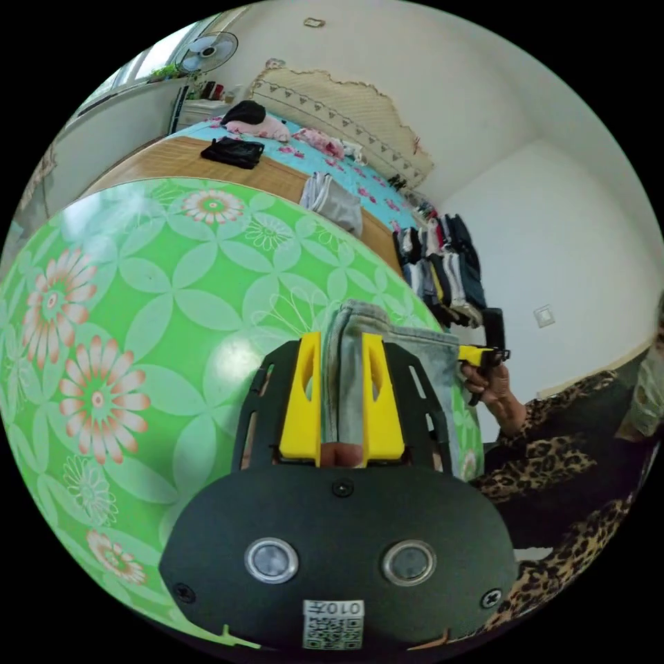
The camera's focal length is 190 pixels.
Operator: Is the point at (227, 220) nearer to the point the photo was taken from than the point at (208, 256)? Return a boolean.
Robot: false
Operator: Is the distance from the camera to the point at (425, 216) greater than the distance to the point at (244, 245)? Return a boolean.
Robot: true
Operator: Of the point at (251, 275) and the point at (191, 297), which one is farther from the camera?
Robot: point at (251, 275)
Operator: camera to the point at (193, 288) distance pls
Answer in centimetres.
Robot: 15.3
